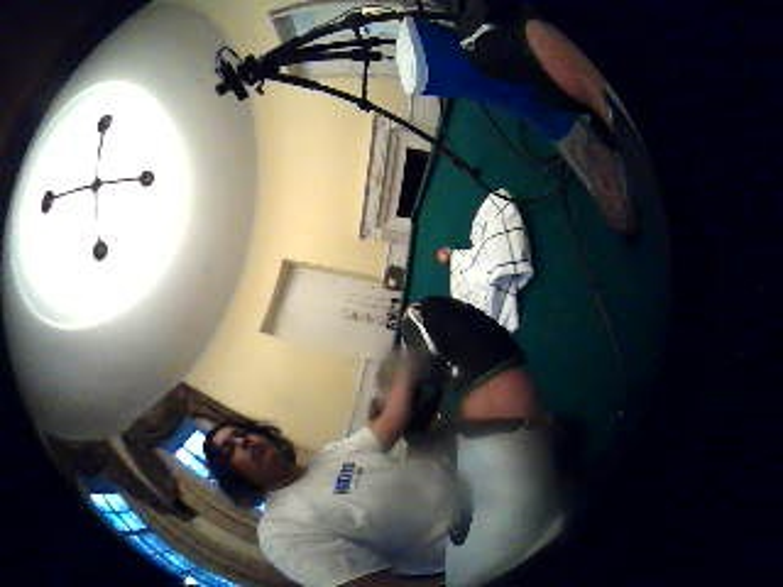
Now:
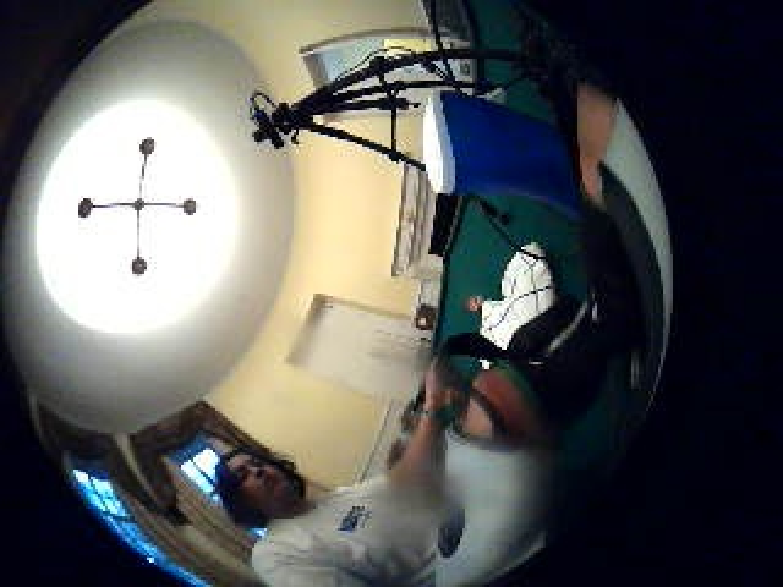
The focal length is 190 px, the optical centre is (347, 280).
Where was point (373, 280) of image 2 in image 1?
[341, 242]
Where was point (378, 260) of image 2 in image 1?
[345, 222]
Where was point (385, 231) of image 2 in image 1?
[352, 192]
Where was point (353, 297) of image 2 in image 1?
[321, 260]
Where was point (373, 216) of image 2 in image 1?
[340, 177]
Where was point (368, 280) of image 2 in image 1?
[336, 242]
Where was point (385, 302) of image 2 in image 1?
[354, 264]
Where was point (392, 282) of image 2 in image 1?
[360, 244]
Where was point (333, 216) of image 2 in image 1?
[299, 178]
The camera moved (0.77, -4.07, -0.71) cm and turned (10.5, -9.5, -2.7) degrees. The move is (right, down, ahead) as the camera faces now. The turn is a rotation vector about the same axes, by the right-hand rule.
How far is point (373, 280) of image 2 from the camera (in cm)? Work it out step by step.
Same point in image 1: (341, 242)
Lens distortion: small
Without the rotation = (341, 242) rotated by (-10.5, 9.5, 2.7) degrees = (374, 278)
Shift in y = 278 - 280 = -2 px, too small to triangulate
Estimated depth ~ 357.4 cm
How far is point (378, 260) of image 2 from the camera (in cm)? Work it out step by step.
Same point in image 1: (345, 222)
Lens distortion: small
Without the rotation = (345, 222) rotated by (-10.5, 9.5, 2.7) degrees = (378, 259)
Shift in y = 259 - 260 = -1 px, too small to triangulate
Estimated depth ~ 350.2 cm
